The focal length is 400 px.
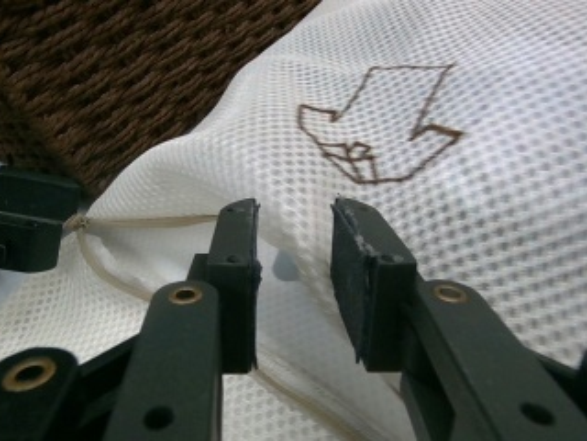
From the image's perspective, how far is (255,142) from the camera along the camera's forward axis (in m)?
0.13

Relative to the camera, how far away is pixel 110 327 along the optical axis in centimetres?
17.3

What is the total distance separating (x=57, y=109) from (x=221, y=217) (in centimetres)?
15.1

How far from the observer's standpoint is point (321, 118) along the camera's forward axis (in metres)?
0.14

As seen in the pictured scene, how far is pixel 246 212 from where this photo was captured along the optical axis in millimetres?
99

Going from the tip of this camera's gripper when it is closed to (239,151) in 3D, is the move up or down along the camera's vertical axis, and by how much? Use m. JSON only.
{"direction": "up", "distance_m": 0.030}

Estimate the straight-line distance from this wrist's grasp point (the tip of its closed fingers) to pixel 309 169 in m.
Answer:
0.02

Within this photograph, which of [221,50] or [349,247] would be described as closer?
[349,247]

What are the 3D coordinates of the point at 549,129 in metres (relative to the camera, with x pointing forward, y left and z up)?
(0.118, -0.073, 0.026)

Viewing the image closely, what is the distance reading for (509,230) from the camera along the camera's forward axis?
0.334 feet

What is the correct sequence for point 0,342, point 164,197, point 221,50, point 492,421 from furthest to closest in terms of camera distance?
point 221,50 > point 0,342 > point 164,197 > point 492,421

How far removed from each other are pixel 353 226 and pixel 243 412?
8.4 cm

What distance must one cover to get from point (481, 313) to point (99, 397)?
0.06 meters

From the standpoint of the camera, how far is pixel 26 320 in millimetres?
185

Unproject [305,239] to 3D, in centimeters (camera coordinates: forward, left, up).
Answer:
(10.5, -0.3, -0.5)

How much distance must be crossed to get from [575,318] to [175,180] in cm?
12.0

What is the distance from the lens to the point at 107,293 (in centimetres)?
18.4

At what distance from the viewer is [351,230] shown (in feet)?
0.28

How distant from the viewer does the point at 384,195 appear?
105 mm

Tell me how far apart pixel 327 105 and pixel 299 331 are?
3.16 inches

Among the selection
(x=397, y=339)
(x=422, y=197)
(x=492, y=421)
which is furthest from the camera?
(x=422, y=197)

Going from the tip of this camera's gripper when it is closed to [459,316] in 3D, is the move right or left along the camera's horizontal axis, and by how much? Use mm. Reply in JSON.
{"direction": "right", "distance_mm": 23}

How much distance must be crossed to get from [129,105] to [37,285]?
109mm

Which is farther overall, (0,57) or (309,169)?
(0,57)

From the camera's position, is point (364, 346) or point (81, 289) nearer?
point (364, 346)

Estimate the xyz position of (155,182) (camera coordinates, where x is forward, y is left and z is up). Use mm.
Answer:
(149, 53, 14)

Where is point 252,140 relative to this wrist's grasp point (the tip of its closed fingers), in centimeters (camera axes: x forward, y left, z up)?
(1.3, 1.6, 3.4)
